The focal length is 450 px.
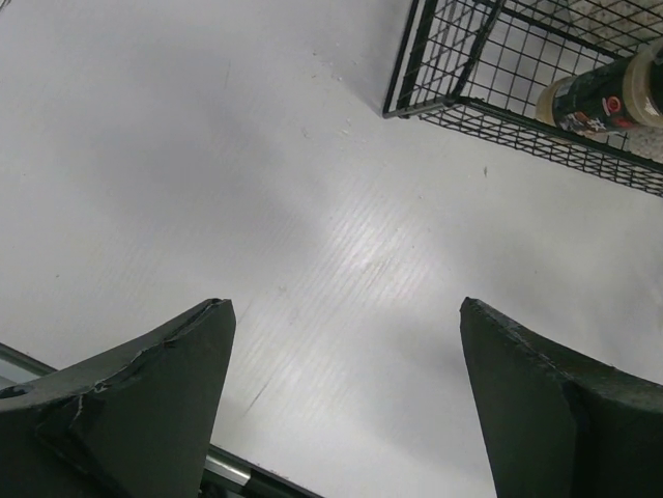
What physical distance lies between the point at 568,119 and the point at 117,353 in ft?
0.840

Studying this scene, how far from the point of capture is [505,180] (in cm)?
31.9

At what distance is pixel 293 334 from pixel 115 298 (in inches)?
4.67

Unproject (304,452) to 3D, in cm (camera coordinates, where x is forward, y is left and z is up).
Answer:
(33.6, 2.0, -15.3)

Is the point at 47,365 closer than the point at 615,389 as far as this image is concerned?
No

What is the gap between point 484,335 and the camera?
12.1cm

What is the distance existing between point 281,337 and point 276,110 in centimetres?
15.2

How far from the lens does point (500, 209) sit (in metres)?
0.323

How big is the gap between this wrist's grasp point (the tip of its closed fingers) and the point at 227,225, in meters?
0.168

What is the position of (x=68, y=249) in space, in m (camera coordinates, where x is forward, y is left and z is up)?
(0.285, 0.163, 0.000)

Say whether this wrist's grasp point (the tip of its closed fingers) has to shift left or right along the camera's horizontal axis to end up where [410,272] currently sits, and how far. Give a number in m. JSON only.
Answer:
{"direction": "right", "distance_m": 0.052}

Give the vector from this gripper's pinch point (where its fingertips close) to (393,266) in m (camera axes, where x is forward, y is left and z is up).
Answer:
(0.170, -0.039, 0.008)

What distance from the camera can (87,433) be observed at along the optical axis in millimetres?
69

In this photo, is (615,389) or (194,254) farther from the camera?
(194,254)

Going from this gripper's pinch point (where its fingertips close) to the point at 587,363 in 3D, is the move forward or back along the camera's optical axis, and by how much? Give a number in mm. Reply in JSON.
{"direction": "back", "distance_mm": 61}

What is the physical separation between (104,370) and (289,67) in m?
0.241

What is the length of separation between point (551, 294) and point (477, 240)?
0.079 m

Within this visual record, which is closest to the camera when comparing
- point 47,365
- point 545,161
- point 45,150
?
point 45,150

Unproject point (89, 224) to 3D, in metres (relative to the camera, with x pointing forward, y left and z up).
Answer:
(0.284, 0.150, 0.015)

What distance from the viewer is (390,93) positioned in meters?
0.294

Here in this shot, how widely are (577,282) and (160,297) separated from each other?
30.9 centimetres

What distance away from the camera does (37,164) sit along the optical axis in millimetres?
274

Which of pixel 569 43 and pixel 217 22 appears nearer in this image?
pixel 217 22

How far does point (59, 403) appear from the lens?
0.216 ft

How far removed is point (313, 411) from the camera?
13.03 inches

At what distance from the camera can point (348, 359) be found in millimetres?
327

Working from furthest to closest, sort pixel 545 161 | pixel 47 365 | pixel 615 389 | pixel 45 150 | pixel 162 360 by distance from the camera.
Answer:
pixel 545 161 > pixel 47 365 > pixel 45 150 > pixel 162 360 > pixel 615 389
